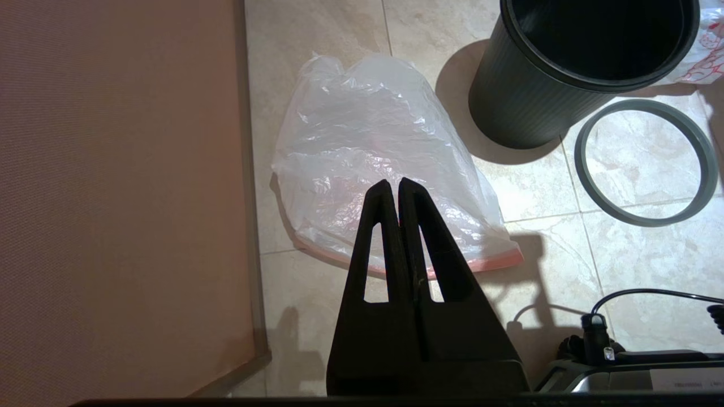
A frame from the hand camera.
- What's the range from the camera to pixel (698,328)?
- 64.2 cm.
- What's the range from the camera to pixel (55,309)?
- 24.3 cm.
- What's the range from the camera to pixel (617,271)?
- 66.5 cm.
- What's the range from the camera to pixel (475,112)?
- 70.9 cm.
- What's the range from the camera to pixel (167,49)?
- 42.6 cm.
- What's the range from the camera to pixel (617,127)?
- 73.1 cm.
